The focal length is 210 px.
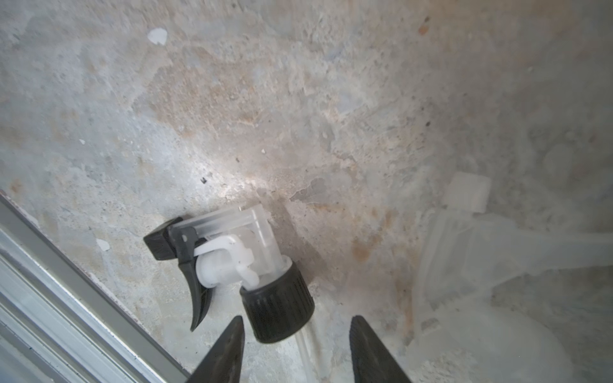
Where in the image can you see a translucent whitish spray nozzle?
(477, 238)

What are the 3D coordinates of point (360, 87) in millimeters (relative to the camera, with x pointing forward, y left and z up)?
(97, -29, 49)

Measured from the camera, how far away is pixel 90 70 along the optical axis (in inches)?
4.22

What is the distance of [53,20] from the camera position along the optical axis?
0.104 meters

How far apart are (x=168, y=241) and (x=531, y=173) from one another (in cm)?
17.6

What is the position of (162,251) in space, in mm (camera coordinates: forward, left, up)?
(113, 70, -24)

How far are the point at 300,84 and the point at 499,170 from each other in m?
0.099

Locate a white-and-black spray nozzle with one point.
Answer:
(232,262)

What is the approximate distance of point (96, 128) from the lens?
113 millimetres

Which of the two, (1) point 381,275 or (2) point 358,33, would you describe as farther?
(1) point 381,275

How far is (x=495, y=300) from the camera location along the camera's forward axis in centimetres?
11.2

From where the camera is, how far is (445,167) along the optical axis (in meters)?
0.101

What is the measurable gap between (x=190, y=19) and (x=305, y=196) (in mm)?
93

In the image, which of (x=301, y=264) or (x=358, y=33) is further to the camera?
(x=301, y=264)

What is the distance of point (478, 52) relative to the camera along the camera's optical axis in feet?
0.296

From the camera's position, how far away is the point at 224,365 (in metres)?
0.069

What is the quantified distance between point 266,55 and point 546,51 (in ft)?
0.382

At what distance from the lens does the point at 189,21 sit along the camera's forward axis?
0.322 feet
